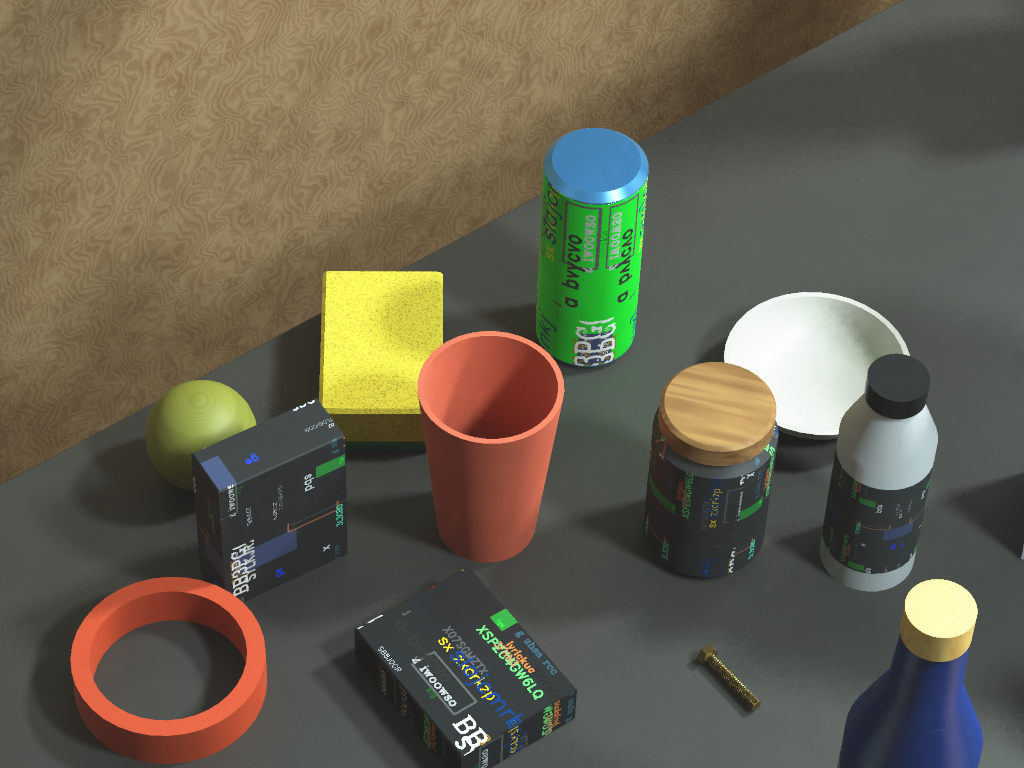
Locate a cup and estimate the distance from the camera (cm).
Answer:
[482, 472], 157.2 cm

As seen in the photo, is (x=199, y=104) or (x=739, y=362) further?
(x=199, y=104)

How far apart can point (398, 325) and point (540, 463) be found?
150 mm

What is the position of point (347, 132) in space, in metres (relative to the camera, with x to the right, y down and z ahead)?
(-0.108, -0.165, 2.141)

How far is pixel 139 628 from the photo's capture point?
160.9cm

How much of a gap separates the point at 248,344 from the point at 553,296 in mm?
573

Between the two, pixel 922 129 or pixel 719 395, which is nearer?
pixel 719 395

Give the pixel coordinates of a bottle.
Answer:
[880,478]

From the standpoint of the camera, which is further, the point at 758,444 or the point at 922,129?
the point at 922,129

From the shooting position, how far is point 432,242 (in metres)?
2.286

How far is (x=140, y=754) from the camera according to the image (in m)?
1.554

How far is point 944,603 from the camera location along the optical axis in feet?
4.412

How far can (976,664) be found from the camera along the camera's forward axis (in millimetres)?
1608

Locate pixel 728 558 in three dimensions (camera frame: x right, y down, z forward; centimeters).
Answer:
(10.8, 8.7, 162.2)

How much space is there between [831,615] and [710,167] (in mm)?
312

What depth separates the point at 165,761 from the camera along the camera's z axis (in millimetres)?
1557

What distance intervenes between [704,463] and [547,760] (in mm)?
162

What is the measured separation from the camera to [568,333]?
67.04 inches

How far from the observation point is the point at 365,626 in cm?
158.2
